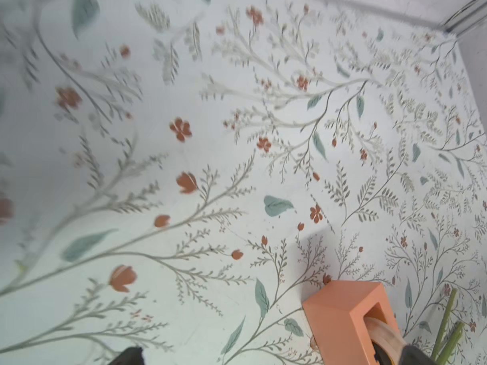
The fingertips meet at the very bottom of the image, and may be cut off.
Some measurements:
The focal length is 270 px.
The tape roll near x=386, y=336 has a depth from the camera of 7.7 inches.
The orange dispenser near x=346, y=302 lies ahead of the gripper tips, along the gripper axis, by 3.5 inches.
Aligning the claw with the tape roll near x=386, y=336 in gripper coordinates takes 3.1 inches to the right and 3.1 inches down.
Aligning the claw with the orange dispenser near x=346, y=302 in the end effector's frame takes 2.0 inches to the right and 2.5 inches down.
